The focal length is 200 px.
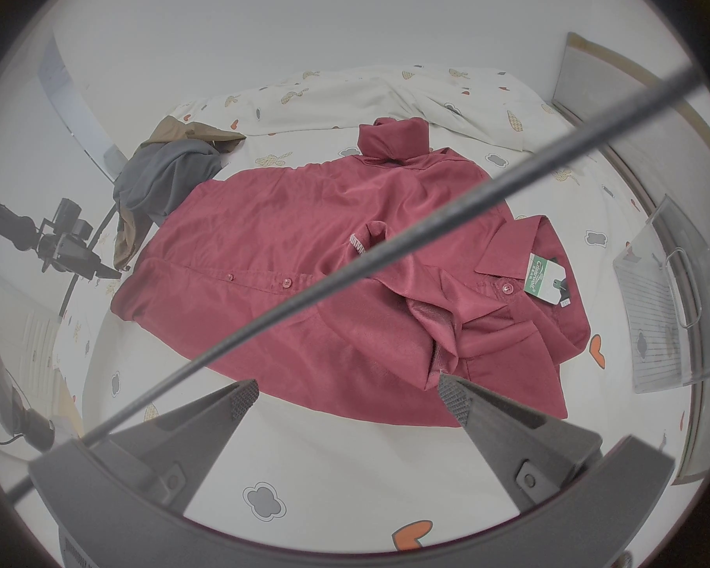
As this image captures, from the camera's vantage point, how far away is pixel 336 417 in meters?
0.161

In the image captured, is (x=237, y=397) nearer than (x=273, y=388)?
Yes

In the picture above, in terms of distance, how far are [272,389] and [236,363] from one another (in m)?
0.050

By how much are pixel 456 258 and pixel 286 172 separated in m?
0.305

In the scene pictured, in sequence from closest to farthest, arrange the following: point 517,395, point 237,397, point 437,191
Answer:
point 237,397 < point 517,395 < point 437,191

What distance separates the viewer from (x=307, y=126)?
43.9 centimetres

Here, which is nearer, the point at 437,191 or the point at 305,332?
the point at 305,332

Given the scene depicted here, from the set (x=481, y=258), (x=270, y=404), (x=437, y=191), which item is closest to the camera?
(x=270, y=404)

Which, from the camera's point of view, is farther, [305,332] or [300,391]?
[305,332]

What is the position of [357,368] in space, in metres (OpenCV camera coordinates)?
(0.003, 0.078, 0.178)

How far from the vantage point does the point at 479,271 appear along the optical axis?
205mm

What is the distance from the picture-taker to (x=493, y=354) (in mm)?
163

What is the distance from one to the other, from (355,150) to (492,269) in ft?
1.076

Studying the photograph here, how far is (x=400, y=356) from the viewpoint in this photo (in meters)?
0.129

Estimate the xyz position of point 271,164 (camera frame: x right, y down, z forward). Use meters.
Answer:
(-0.177, -0.255, 0.375)

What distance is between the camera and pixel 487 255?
207 mm

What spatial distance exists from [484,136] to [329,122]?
0.360m

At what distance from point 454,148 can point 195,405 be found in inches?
18.92

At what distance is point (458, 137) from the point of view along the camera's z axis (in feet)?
1.117

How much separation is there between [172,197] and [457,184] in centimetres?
56.5

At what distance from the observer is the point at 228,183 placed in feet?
1.099

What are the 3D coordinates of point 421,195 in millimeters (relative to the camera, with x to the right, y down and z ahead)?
(91, -120, 256)

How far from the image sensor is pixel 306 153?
1.240 ft
